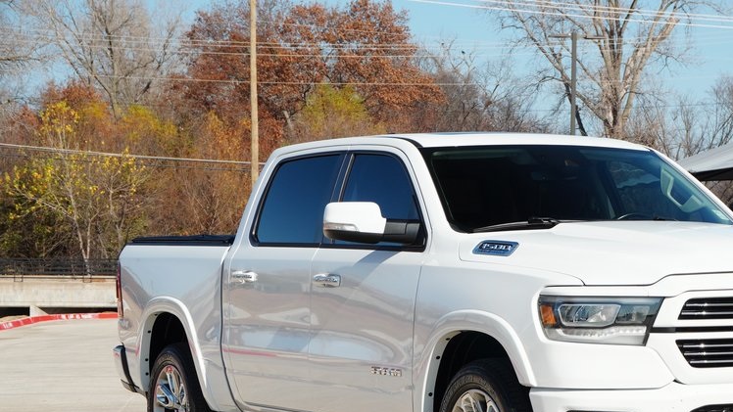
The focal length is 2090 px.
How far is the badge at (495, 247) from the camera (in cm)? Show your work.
Edge pixels: (475, 246), (515, 249)
Actual span: about 17.7 cm
Apparent span = sqrt((515 - 475)^2 + (249 - 246)^2) = 40 px
Distance from the camera = focal length * actual span / apparent span = 2090 * 17.7 / 40 = 924.8 cm
